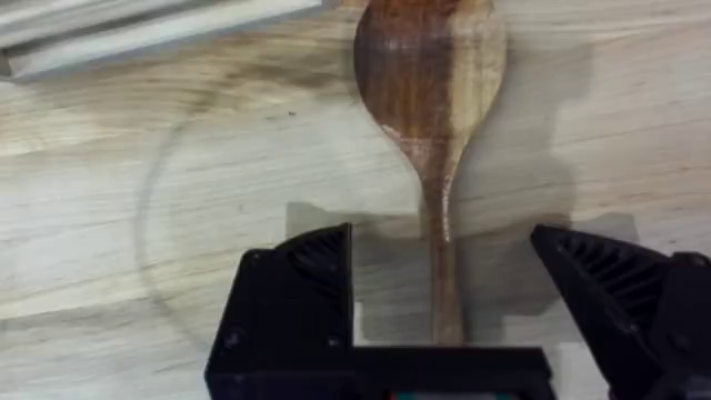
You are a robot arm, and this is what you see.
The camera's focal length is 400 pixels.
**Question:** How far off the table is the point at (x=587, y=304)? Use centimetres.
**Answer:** About 8.2 centimetres

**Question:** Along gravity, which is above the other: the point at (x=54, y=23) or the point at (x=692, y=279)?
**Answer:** The point at (x=692, y=279)

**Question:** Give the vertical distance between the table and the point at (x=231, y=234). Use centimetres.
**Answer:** About 0.0 centimetres

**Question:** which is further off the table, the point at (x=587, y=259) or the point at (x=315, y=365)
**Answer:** The point at (x=315, y=365)

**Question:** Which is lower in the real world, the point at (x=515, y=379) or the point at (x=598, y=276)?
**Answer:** The point at (x=598, y=276)

